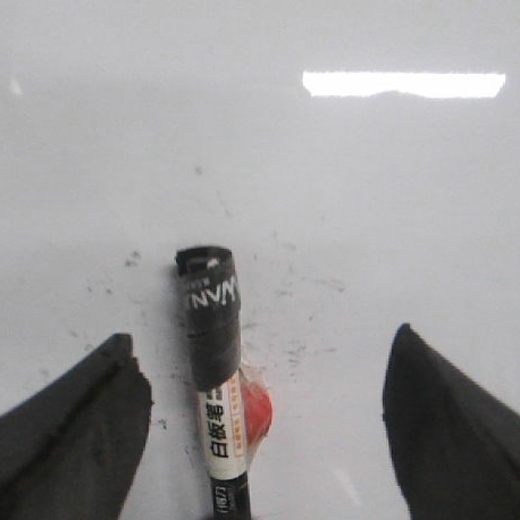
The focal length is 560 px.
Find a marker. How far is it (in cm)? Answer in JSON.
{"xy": [207, 273], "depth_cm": 19.3}
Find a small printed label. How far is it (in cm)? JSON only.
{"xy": [219, 405], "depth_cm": 20.6}
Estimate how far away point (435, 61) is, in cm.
19.8
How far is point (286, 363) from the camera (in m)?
0.232
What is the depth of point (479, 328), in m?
0.227
